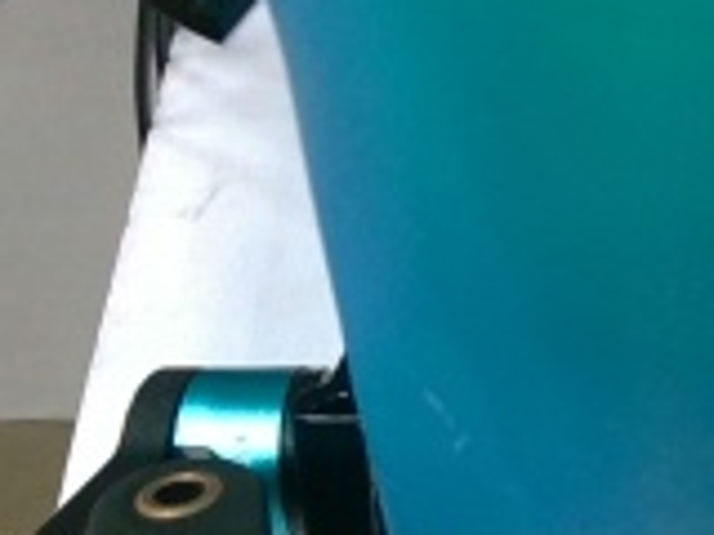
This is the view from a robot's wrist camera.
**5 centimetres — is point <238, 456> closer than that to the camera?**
no

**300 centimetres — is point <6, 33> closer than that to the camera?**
yes

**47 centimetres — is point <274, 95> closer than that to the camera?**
yes

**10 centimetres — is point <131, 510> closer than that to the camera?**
yes

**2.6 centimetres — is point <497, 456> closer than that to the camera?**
no

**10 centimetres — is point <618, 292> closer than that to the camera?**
yes

